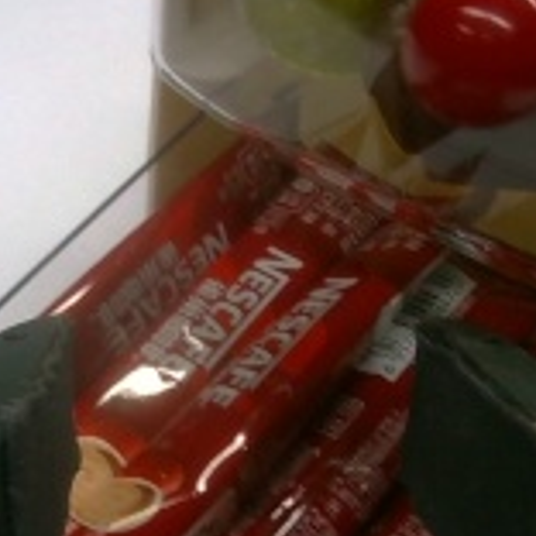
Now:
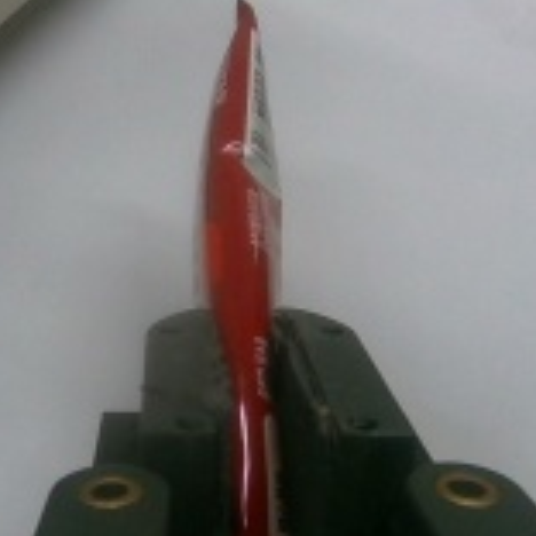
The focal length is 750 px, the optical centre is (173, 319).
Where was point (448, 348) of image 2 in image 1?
out of view
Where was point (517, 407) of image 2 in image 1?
out of view
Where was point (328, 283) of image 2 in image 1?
out of view
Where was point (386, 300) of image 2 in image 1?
out of view
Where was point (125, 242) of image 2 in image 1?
out of view
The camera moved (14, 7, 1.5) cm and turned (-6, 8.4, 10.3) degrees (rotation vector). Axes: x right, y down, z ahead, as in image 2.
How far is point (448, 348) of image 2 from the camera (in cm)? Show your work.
Same point in image 1: out of view, so can't triangulate
Depth ≈ 16.1 cm
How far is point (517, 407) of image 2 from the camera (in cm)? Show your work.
Same point in image 1: out of view, so can't triangulate
Depth ≈ 15.3 cm
